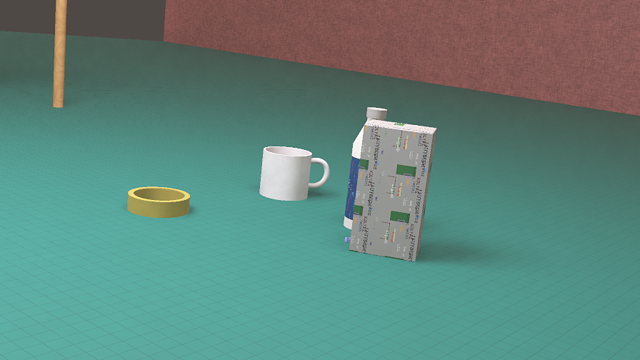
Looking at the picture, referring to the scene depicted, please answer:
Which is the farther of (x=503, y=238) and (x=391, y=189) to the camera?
(x=503, y=238)

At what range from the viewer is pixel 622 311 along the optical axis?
887 mm

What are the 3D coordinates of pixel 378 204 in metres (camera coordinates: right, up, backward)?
(0.079, -0.033, -0.987)

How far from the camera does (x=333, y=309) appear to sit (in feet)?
2.609

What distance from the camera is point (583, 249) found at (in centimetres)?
114.6

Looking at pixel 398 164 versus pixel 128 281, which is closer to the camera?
pixel 128 281

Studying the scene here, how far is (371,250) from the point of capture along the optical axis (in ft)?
3.285

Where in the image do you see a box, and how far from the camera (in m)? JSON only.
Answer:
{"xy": [392, 189], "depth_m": 0.979}

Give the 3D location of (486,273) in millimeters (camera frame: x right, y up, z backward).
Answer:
(222, -125, -977)

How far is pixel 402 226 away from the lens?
3.231ft

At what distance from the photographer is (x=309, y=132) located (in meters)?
2.047

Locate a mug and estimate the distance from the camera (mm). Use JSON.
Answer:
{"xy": [288, 173], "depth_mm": 1240}

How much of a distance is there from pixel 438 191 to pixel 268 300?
730mm

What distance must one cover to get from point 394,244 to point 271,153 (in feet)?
1.108

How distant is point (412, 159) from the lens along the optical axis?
0.966 m

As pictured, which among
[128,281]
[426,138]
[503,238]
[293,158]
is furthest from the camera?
[293,158]

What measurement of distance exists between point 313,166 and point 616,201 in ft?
2.125

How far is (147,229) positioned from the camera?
100.5 cm

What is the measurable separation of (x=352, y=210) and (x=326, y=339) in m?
0.411
